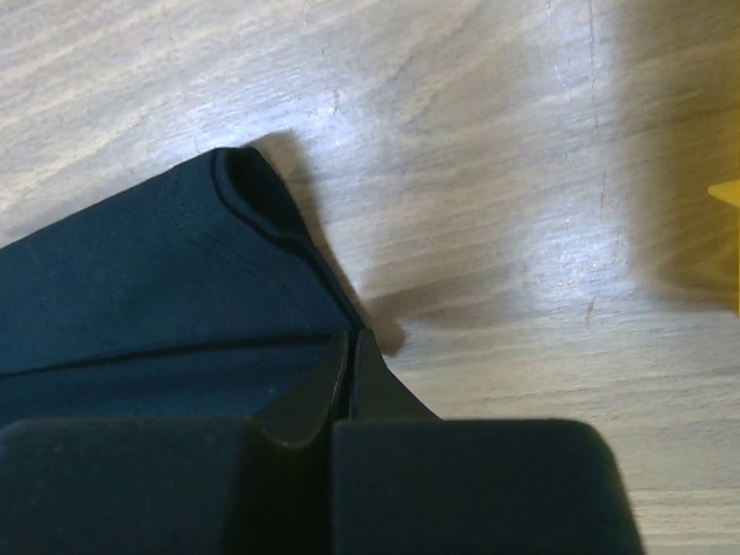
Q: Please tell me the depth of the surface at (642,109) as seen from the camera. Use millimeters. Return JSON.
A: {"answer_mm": 122}
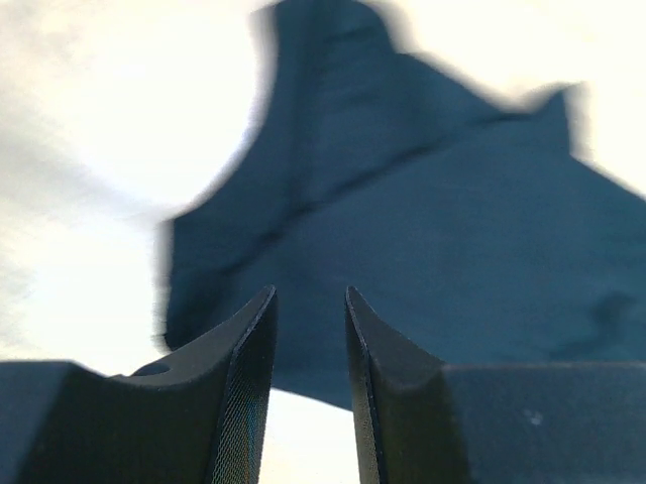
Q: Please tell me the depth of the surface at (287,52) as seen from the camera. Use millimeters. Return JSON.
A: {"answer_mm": 221}
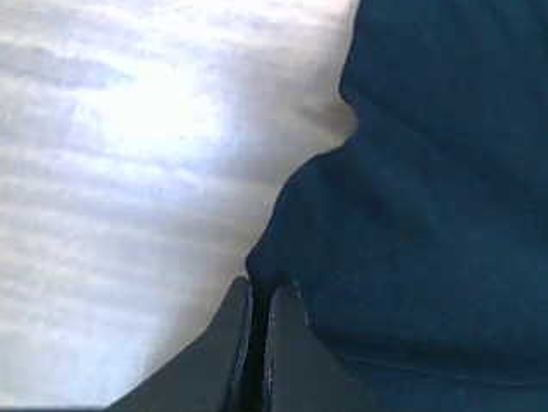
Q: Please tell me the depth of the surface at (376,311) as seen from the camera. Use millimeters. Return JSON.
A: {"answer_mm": 201}
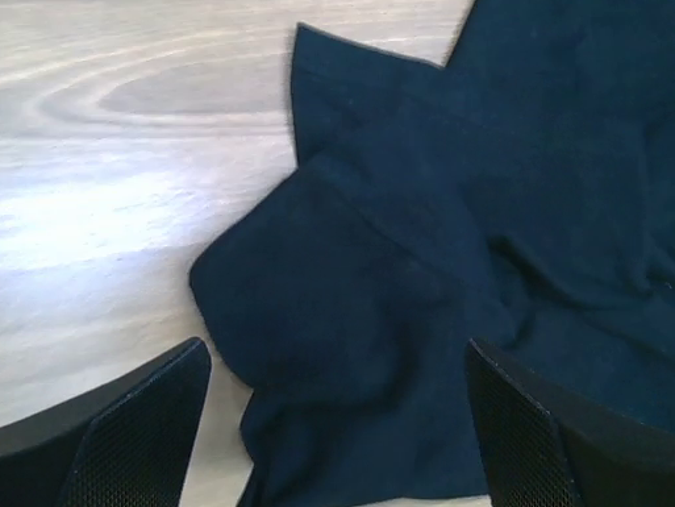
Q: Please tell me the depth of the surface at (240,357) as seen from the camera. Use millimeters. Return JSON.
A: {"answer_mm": 232}
